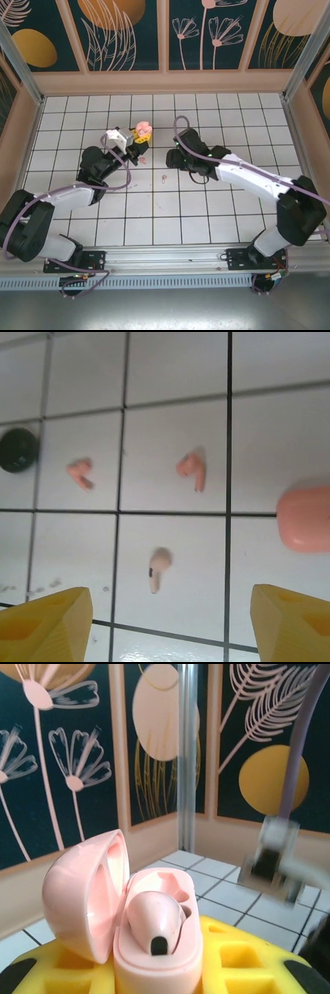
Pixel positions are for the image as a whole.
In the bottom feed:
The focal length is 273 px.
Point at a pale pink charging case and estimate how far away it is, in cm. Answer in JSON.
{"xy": [157, 971], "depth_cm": 5.7}
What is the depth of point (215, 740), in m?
0.773
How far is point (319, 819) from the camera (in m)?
0.650
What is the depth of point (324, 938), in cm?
16.1
